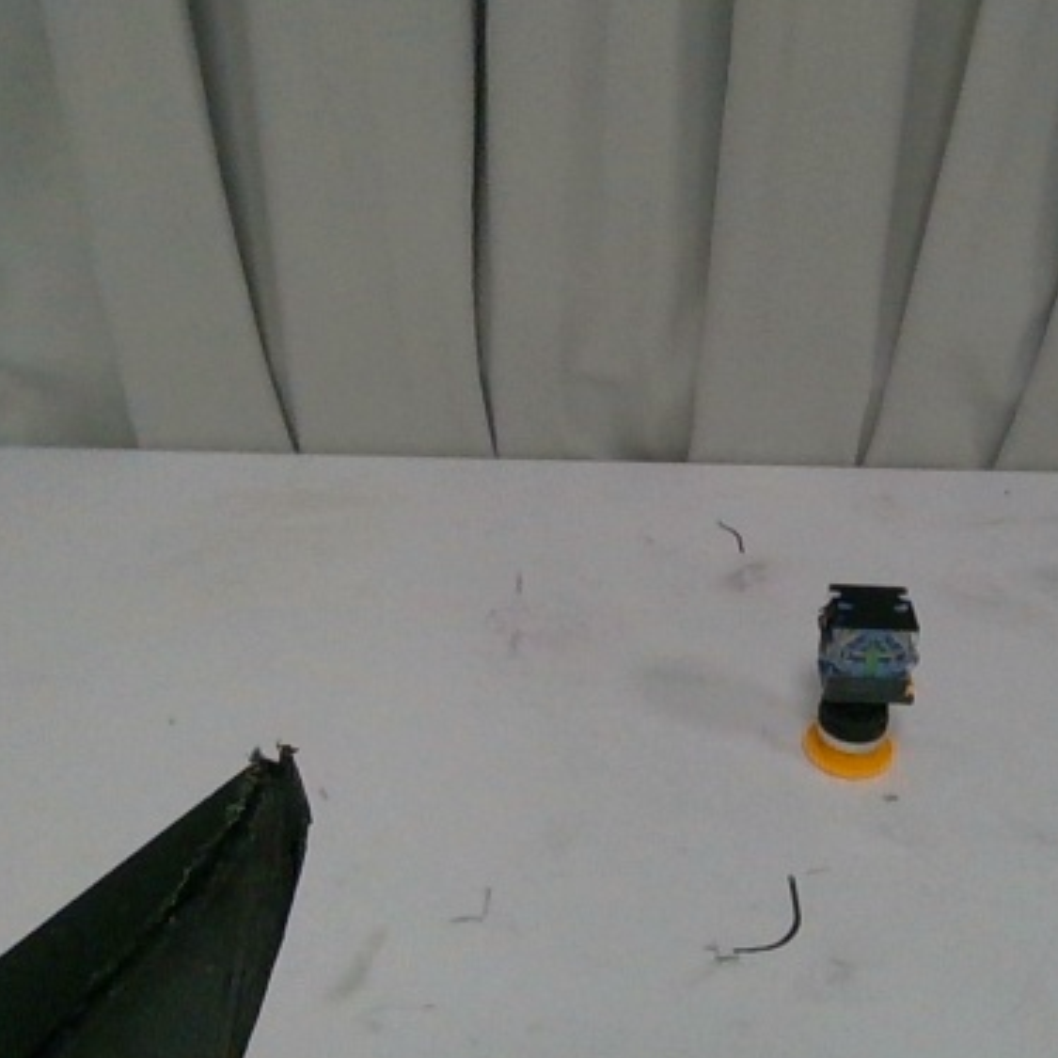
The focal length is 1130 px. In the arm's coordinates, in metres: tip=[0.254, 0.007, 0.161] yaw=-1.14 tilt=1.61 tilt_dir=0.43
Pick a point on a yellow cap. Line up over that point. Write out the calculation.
Yellow cap: pixel (842, 763)
Going straight down, the gripper lands: below the image
Offset right in the image ~ 0.082 m
Offset up in the image ~ 0.289 m
Image right, in the arm's axes = (cos(yaw), sin(yaw)) = (cos(-1.14), sin(-1.14)) = (0.418, -0.909)
Image up, in the arm's axes = (-sin(yaw), cos(yaw)) = (0.909, 0.418)
Move = offset right * image right + offset up * image up = 0.082 * (0.418, -0.909) + 0.289 * (0.909, 0.418) = (0.297, 0.046) m
Goal = tip + move = (0.254, 0.007) + (0.297, 0.046) = (0.551, 0.053) m
Distance to move = sqrt(0.297**2 + 0.046**2) = 0.301 m
Lined up to begin with (within 0.02 m)? 0.301 >= 0.02, so no
